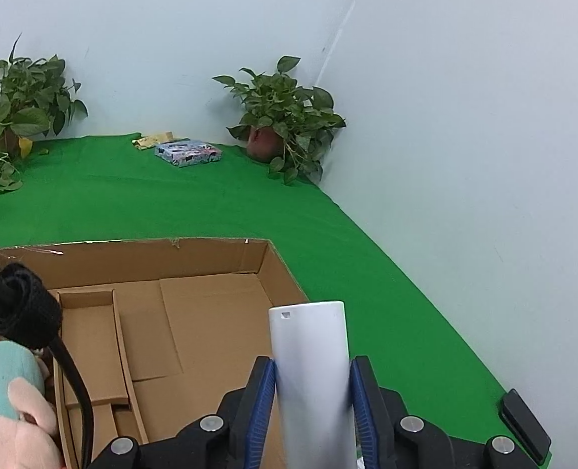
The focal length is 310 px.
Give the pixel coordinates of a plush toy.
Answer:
(9, 428)

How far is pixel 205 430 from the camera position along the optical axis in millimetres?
68

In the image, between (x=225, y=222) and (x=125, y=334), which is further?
(x=225, y=222)

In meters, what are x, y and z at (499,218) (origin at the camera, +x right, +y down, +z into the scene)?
(0.443, -0.052, 0.544)

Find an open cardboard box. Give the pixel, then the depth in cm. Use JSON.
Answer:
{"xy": [194, 263], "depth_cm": 45.9}

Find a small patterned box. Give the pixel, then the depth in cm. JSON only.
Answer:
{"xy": [187, 153], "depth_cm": 86.8}

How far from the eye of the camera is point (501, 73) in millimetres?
516

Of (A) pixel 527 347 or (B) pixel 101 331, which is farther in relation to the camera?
(A) pixel 527 347

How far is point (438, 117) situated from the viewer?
67.5 centimetres

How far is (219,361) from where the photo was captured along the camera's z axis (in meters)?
0.356

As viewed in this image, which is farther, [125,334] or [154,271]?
[154,271]

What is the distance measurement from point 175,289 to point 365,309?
0.347 meters

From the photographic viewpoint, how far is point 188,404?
0.961ft

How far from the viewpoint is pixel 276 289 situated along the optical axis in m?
0.467

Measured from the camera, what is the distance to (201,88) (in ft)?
3.251

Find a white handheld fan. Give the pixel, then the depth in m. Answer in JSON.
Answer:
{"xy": [314, 418], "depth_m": 0.103}

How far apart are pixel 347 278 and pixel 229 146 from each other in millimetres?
759

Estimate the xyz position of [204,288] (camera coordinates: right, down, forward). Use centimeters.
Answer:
(-13.1, 8.0, 45.5)

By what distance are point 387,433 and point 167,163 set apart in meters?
0.891

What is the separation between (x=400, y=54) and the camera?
767 millimetres

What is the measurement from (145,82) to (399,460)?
114.4 cm
